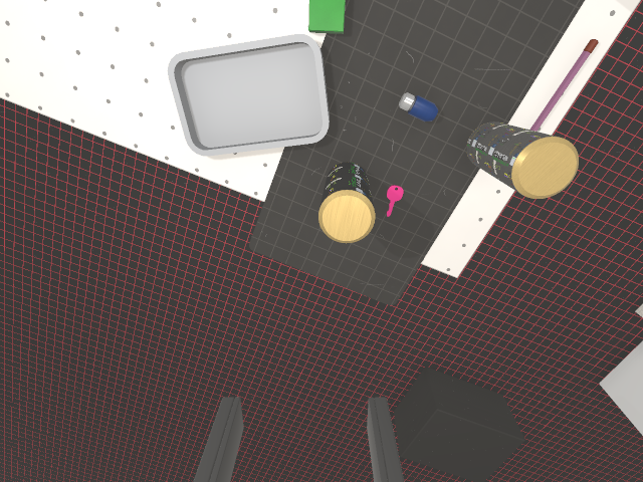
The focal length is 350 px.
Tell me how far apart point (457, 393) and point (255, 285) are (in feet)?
3.31

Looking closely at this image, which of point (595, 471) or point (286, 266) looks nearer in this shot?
point (286, 266)

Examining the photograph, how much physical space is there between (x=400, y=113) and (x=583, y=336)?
160.4 centimetres

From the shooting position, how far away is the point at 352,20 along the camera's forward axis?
37.2cm

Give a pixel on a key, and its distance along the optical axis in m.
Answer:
(393, 196), 0.444 m

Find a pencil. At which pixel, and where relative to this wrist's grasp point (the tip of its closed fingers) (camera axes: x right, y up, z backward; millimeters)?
(565,83), offset (269, 229, -257)

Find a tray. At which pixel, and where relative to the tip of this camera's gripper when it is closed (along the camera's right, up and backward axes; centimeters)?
(251, 94), offset (-7.6, 22.9, -28.7)

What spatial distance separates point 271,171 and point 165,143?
5.45 inches

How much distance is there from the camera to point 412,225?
0.46 metres

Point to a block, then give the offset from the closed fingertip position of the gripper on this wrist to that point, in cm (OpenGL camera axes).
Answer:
(327, 16), offset (1.1, 28.8, -23.7)

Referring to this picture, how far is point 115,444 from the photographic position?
2017 mm

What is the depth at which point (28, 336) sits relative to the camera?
67.72 inches

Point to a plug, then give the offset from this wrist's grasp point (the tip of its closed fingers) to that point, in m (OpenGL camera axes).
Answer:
[418,106], offset (0.112, 0.206, -0.263)

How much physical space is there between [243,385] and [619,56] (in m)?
1.96

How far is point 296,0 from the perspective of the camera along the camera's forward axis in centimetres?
36.9

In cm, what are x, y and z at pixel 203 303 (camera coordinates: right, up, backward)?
(-53.0, -28.2, -156.5)

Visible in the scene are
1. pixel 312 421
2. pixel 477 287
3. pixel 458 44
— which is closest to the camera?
pixel 458 44

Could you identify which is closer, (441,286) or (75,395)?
(441,286)

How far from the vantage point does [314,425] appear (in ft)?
6.03

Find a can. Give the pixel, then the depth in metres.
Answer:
(347,204), 0.316 metres

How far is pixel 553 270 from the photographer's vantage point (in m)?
1.38

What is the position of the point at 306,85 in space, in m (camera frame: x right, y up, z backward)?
(-0.017, 0.177, -0.398)

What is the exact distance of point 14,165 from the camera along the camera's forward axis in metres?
1.36
